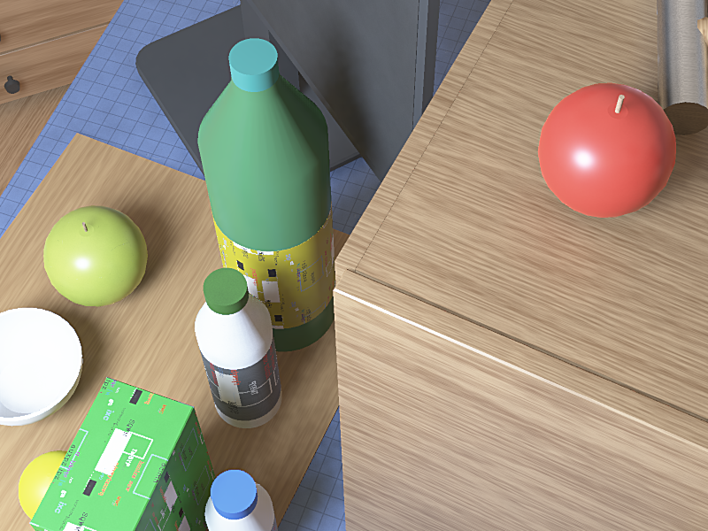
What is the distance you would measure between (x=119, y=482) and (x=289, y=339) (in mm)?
247

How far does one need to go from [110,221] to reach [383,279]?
432 millimetres

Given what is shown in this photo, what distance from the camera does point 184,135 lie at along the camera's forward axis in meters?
1.06

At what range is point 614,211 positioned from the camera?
0.55 metres

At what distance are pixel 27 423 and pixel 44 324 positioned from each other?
8.8cm

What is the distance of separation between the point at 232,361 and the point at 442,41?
46.1 cm

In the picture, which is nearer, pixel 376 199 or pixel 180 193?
pixel 376 199

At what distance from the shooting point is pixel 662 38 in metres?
0.62

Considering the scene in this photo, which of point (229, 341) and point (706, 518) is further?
point (229, 341)

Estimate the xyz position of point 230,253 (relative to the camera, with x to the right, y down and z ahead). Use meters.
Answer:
(-0.090, -0.009, 0.851)

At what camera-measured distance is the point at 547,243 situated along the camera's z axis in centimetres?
57.4

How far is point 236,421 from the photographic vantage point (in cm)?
91.4

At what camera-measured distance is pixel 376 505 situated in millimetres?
787

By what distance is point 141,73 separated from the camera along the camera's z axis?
1.11 metres

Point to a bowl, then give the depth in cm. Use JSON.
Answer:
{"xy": [36, 365], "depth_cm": 95.0}

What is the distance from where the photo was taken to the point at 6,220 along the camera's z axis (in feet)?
3.39

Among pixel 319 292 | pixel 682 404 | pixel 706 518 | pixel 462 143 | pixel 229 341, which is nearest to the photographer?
pixel 682 404

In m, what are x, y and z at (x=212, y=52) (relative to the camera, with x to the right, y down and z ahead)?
(-0.136, -0.205, 1.117)
